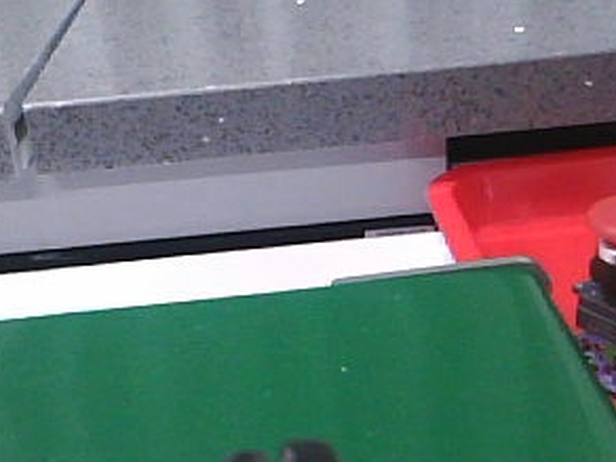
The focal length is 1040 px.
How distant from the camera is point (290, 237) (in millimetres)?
574

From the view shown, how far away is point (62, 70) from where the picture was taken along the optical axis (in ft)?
1.855

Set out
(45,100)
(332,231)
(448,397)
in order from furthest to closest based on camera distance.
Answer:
(332,231), (45,100), (448,397)

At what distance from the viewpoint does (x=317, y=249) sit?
1.839ft

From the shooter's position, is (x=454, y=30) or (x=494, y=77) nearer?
(x=494, y=77)

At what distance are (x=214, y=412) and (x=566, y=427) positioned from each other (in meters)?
0.105

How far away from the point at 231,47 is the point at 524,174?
17.5 centimetres

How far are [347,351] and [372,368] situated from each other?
0.52 inches

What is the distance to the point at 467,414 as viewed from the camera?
310mm

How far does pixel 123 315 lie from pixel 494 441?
0.147 m

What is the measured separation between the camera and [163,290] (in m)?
0.534

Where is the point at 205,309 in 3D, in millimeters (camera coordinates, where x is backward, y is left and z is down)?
(-375, 37, 28)

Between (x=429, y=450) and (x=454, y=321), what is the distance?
0.068 metres

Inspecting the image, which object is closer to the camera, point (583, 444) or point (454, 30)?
point (583, 444)

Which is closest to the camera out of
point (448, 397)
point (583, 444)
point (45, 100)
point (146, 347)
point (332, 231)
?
point (583, 444)

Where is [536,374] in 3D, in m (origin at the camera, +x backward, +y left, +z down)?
(-0.325, -0.071, 0.045)

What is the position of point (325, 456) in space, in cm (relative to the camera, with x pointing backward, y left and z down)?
(-11.0, -0.2, 2.4)

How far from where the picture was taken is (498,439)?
0.978ft

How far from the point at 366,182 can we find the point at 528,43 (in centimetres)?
11.0

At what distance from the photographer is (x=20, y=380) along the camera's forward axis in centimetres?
34.3

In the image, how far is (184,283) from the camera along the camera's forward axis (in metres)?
0.539

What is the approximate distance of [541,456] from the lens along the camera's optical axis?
0.290 metres

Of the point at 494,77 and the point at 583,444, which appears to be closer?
the point at 583,444
